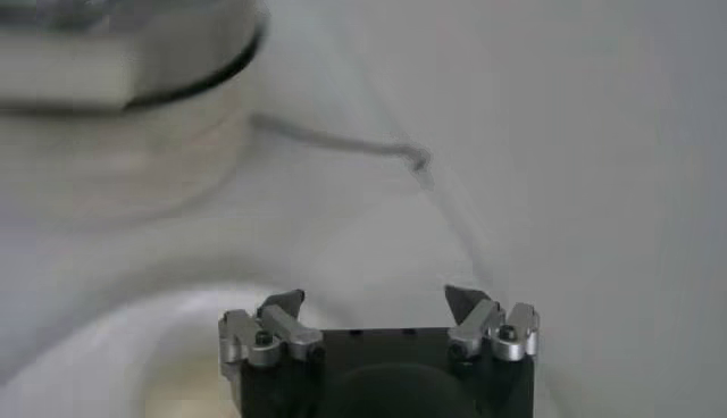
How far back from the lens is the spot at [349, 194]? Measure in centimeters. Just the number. 47.6
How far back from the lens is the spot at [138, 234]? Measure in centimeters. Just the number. 37.3
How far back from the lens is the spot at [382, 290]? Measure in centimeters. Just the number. 42.1
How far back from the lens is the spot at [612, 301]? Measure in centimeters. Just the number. 35.0
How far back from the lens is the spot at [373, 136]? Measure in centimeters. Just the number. 49.9
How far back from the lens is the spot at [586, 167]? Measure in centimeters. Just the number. 37.8
